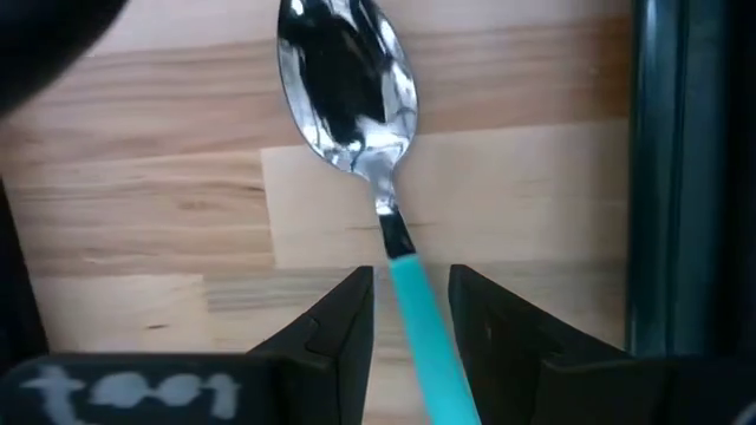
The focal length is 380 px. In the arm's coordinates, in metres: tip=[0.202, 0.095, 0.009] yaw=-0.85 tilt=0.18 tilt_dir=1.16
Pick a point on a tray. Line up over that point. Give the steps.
Tray: pixel (685, 177)
Spot straight below the gripper: (415, 263)
Gap right in the picture: about 0.077 m
Gap up in the picture: about 0.031 m
Picture right, in the arm's axes = (cos(yaw), sin(yaw)) = (cos(-0.85), sin(-0.85)) = (0.660, -0.751)
Picture up, in the arm's axes = (-sin(yaw), cos(yaw)) = (0.751, 0.660)
Move = gap right * picture right + gap up * picture up = 0.077 * (0.660, -0.751) + 0.031 * (0.751, 0.660) = (0.074, -0.037) m
Goal = tip + move = (0.202, 0.095) + (0.074, -0.037) = (0.276, 0.058) m
Distance to move = sqrt(0.074^2 + (-0.037)^2) = 0.083 m
Lined up already (within 0.02 m)? 0.083 >= 0.02, so no
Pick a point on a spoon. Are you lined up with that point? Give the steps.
Spoon: pixel (390, 224)
Spot straight below the gripper: (415, 263)
Gap right in the picture: about -0.008 m
Gap up in the picture: about 0.014 m
Picture right, in the arm's axes = (cos(yaw), sin(yaw)) = (cos(-0.85), sin(-0.85)) = (0.660, -0.751)
Picture up, in the arm's axes = (-sin(yaw), cos(yaw)) = (0.751, 0.660)
Move = gap right * picture right + gap up * picture up = -0.008 * (0.660, -0.751) + 0.014 * (0.751, 0.660) = (0.005, 0.015) m
Goal = tip + move = (0.202, 0.095) + (0.005, 0.015) = (0.207, 0.110) m
Distance to move = sqrt(0.005^2 + 0.015^2) = 0.016 m
Lined up (within 0.02 m)? 0.016 < 0.02, so yes
